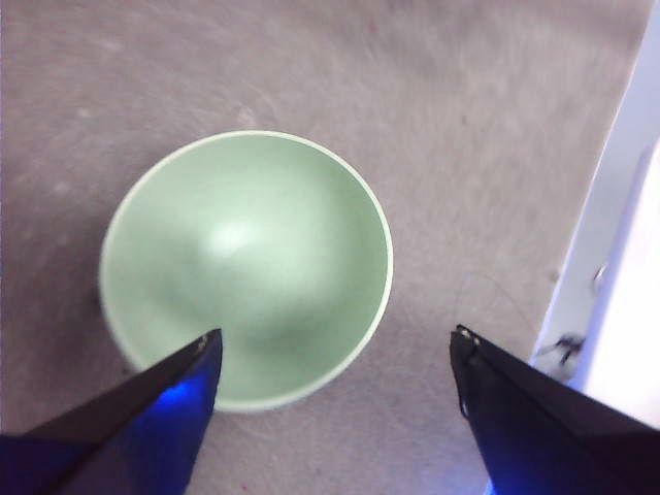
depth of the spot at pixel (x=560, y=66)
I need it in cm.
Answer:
The depth is 46.6 cm.
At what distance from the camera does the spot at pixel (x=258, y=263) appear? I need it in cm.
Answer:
Roughly 34.4 cm.
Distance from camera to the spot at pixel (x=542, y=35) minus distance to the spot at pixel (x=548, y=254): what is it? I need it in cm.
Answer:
9.9 cm behind.
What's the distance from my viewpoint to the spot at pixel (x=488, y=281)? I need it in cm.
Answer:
The camera is 36.9 cm from the spot at pixel (x=488, y=281).
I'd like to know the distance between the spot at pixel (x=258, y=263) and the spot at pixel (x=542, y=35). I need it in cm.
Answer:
Best guess: 37.8 cm.
